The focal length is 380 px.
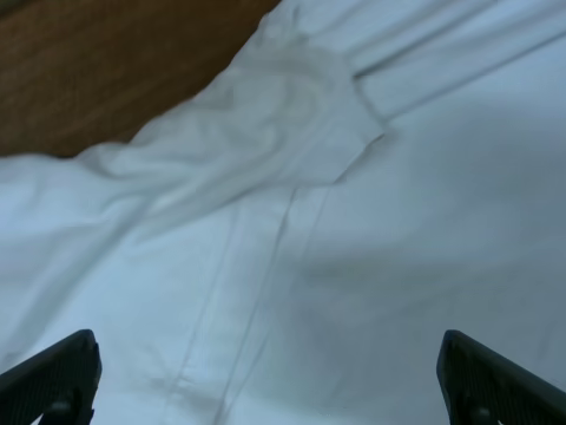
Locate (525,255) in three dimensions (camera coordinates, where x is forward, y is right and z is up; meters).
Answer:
(0.184, 0.115, -0.020)

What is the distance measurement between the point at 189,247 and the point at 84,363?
0.10 metres

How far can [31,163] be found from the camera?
19.1cm

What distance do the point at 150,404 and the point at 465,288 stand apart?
155 mm

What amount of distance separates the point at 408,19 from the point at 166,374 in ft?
0.72

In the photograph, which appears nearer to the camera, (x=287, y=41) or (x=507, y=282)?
(x=507, y=282)

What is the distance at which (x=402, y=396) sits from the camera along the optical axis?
0.17 m

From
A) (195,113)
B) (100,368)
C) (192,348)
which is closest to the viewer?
(100,368)

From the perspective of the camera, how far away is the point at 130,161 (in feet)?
0.63

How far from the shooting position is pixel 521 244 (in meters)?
0.18

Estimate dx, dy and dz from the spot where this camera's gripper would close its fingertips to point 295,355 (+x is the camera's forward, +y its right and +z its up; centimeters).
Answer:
(8.0, 0.9, -3.2)

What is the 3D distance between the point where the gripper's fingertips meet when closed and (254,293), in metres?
0.09

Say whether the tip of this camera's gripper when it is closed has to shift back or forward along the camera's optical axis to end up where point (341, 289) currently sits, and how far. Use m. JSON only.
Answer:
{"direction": "forward", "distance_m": 0.086}

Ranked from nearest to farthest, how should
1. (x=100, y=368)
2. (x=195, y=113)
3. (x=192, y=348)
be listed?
(x=100, y=368), (x=192, y=348), (x=195, y=113)

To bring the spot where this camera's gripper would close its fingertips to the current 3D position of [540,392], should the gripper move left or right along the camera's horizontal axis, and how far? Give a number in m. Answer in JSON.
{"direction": "right", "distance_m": 0.047}

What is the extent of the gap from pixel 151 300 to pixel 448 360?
5.30 inches

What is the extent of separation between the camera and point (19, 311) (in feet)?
0.58

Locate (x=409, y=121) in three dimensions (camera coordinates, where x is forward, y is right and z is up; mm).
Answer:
(197, 64, 47)

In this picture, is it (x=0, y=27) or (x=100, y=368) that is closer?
(x=100, y=368)

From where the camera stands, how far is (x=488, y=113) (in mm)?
198

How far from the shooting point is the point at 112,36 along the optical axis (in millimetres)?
205

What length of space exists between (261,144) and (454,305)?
12.0 cm

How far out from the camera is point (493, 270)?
18.3cm

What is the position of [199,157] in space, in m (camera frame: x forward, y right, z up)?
(0.192, -0.042, 0.028)

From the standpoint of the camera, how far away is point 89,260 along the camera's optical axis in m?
0.18

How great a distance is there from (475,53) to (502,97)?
27 mm
